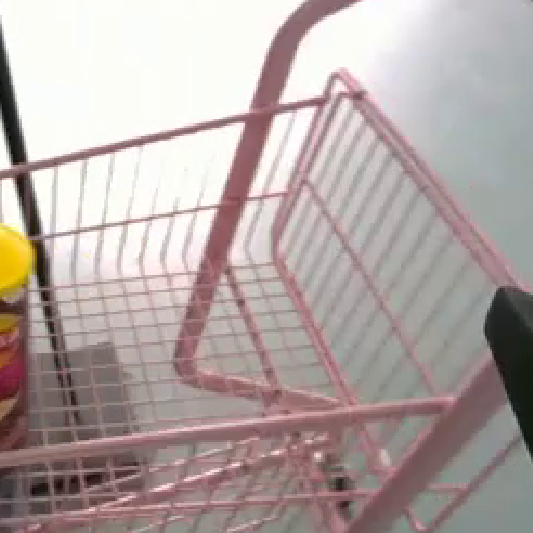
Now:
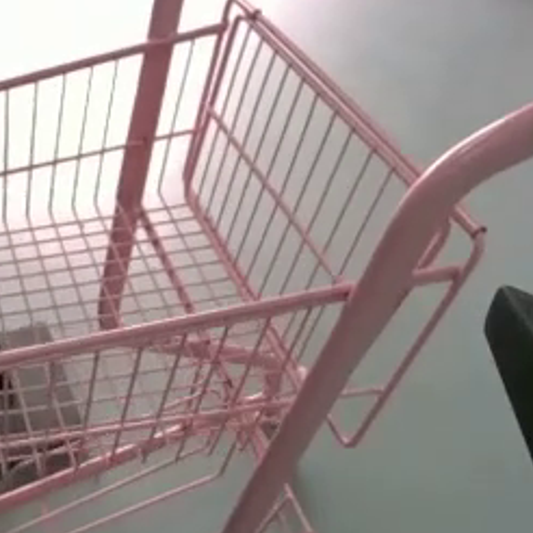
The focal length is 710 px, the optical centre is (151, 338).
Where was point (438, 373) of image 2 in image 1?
[506, 431]
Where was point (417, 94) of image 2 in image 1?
[503, 133]
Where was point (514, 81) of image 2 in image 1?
out of view
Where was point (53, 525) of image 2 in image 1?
out of view
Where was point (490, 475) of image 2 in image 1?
out of view
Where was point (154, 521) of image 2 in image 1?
out of view
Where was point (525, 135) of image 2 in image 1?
out of view
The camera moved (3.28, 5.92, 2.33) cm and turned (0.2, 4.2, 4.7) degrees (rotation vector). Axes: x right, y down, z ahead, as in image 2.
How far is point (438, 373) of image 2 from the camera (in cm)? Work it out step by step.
In image 1: (506, 431)
Lens distortion: small
With the camera's turn undone = (506, 431) rotated by (-0.2, -4.2, -4.7) degrees = (450, 404)
Parallax in y = 404 - 373 = 31 px
Pixels from centre = 404 - 338 = 66 px
Depth = (focal length · move down - pixels from centre · move ahead) / parallax = (710 · 5.92 - 66 · 2.33) / 31 = (4203.2 - 153.78) / 31 = 4049.42 / 31 = 130.6 cm
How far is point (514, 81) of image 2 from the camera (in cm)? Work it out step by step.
In image 1: out of view, so can't triangulate
Depth by eye ≈ 215.3 cm
